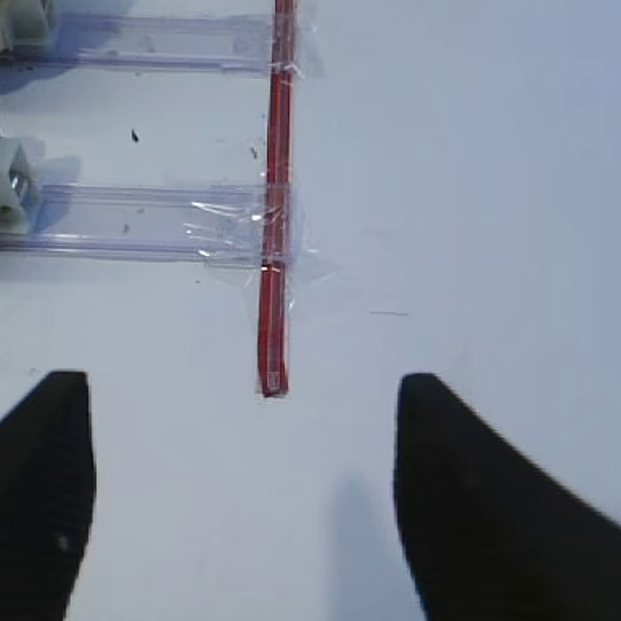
What forward distance along the tool axis separates the fingertips from the red strip near (279, 123)? Roughly is fine. Say it as you would aloud.
=> twenty-seven centimetres
Tell me the sideways offset of the red strip near (279, 123) relative to the end effector. Roughly is fine. Say it as you would aloud.
=> right: two centimetres
